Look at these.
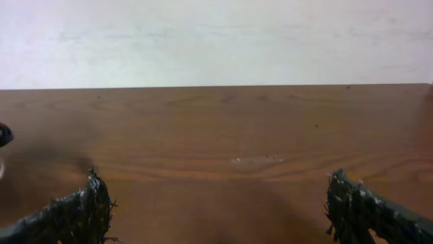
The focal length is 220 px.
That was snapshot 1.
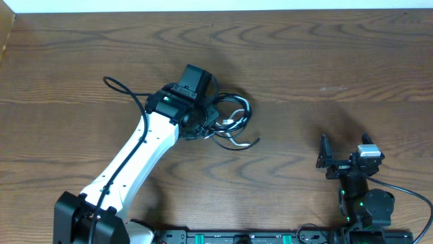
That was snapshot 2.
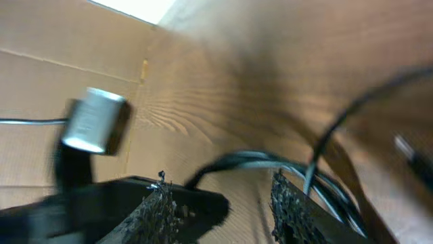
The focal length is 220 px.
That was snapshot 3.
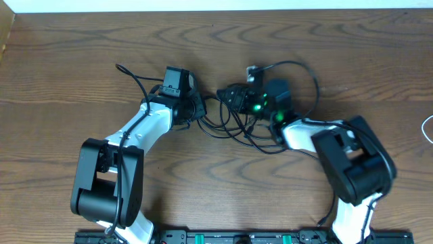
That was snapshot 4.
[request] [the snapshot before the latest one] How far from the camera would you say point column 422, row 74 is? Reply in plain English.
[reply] Depth: 101 mm.
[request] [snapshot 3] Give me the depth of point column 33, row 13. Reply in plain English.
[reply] 633 mm, roughly.
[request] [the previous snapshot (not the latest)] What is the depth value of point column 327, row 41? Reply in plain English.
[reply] 148 mm.
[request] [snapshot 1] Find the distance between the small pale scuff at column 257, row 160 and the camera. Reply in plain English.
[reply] It's roughly 354 mm from the lens.
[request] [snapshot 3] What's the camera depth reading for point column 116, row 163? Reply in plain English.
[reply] 757 mm, roughly.
